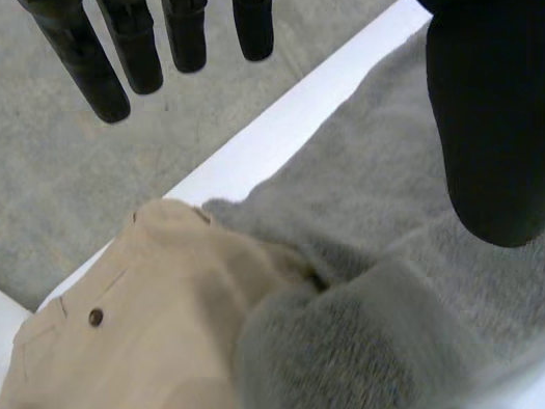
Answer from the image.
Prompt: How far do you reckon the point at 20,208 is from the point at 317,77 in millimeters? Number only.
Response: 485

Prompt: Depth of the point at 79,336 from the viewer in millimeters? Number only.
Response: 352

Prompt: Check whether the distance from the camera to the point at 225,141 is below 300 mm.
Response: no

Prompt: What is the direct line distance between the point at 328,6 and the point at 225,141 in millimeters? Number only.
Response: 275

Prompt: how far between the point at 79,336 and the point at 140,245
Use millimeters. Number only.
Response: 94

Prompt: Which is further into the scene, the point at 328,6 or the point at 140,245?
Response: point at 328,6

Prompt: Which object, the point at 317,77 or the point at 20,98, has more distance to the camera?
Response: point at 317,77

